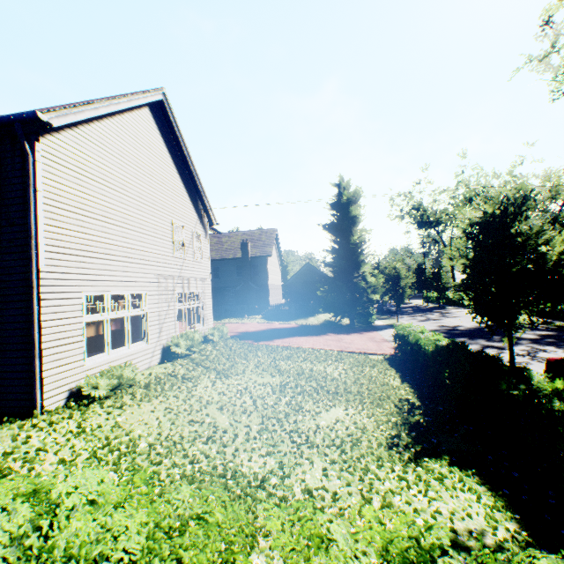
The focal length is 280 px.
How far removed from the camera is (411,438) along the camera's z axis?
6.79m

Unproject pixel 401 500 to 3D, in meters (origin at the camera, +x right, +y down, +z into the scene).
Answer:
(2.01, 3.68, 4.74)

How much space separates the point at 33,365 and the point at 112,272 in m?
3.32

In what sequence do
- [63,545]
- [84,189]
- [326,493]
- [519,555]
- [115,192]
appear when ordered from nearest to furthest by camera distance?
1. [63,545]
2. [519,555]
3. [326,493]
4. [84,189]
5. [115,192]

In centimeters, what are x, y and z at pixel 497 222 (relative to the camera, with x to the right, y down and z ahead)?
(789, -218, 1033)

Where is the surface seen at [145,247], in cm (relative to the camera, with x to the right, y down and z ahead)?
(-518, -133, 1073)

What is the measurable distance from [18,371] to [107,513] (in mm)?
6029

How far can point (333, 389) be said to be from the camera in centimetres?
958

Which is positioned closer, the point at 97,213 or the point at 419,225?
the point at 97,213

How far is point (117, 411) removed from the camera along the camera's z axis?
23.0 feet

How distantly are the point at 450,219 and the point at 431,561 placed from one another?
56085 mm

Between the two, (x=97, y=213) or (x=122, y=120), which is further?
(x=122, y=120)

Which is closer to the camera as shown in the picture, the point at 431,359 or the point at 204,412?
the point at 204,412

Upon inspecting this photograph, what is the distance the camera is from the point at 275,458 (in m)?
5.72

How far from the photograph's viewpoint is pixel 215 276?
117ft

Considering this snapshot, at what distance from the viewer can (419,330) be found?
44.3ft

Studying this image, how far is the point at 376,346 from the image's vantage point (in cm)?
1814

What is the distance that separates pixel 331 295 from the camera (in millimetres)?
26172

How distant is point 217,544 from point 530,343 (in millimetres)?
21564

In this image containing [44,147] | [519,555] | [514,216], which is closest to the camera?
[519,555]

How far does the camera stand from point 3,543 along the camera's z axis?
227 cm

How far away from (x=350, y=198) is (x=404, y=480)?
2519 centimetres

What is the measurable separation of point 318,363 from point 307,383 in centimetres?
311
